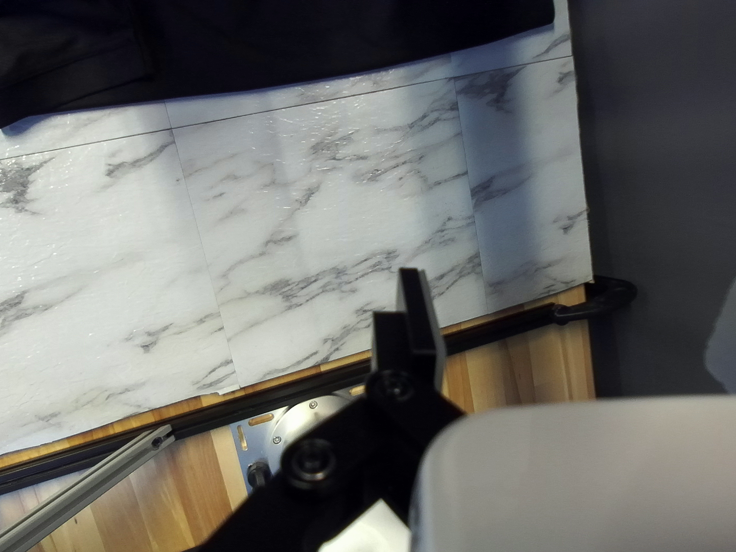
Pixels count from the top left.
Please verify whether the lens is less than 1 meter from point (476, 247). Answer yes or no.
yes

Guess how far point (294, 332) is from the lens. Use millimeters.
586 millimeters

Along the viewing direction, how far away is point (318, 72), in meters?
0.544 meters

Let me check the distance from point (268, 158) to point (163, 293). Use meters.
0.173 meters

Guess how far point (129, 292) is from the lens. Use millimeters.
525 millimeters

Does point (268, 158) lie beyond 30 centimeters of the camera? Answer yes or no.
yes

